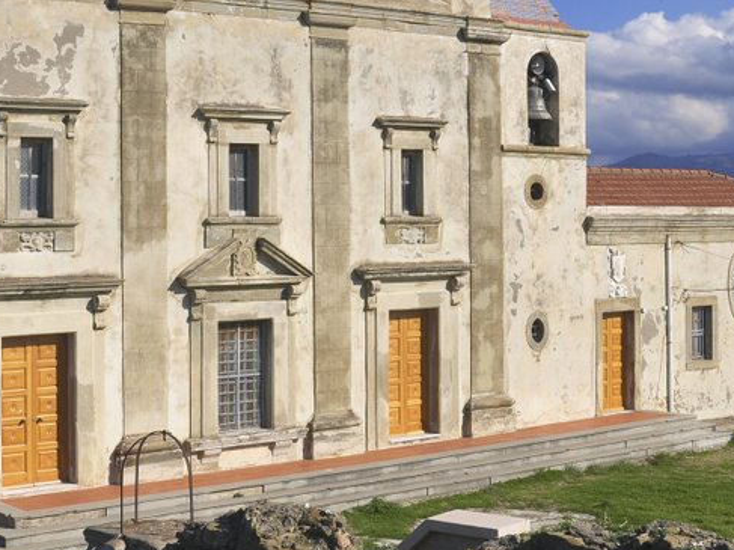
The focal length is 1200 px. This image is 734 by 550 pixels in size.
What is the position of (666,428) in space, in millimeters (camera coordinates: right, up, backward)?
(5530, -2834, -23236)

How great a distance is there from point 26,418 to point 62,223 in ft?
9.28

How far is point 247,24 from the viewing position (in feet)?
61.8

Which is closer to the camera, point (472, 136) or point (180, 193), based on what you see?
point (180, 193)

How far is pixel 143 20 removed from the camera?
17.6m

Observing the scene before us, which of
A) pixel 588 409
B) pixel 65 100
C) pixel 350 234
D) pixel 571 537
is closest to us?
pixel 571 537

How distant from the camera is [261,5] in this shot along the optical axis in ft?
62.0

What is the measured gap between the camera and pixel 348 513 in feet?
58.8

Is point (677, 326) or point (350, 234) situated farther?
point (677, 326)

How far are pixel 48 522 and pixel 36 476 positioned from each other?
67.2 inches

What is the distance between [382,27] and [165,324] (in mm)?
6483

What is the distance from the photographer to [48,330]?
16.9 meters

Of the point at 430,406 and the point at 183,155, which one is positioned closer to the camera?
the point at 183,155

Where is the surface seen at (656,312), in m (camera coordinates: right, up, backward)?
(5.82, -0.74, -25.17)

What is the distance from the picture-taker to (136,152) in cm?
1761

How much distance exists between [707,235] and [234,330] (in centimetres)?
1177

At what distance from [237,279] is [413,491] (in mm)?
4257

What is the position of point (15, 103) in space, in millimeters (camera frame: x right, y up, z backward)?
(-4927, 2410, -16419)

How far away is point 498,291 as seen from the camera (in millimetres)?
22147

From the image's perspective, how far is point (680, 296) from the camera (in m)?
25.6

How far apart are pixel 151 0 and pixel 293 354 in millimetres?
6036

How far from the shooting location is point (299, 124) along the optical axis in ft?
63.9

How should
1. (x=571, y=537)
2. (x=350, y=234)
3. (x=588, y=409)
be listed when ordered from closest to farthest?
1. (x=571, y=537)
2. (x=350, y=234)
3. (x=588, y=409)
